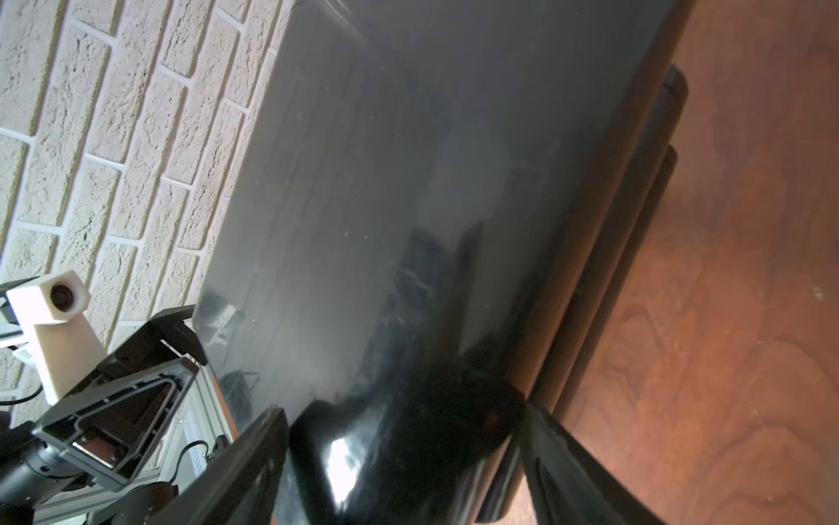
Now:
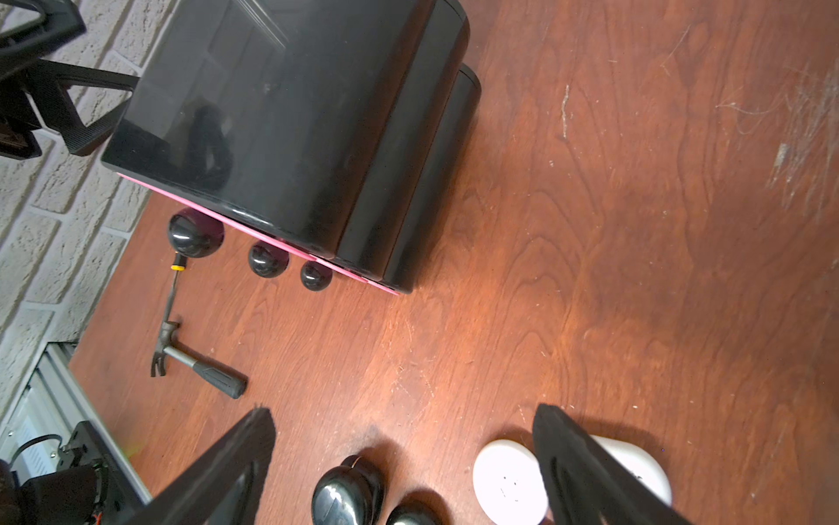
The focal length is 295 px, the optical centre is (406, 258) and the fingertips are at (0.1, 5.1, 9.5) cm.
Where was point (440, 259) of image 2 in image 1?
[582, 401]
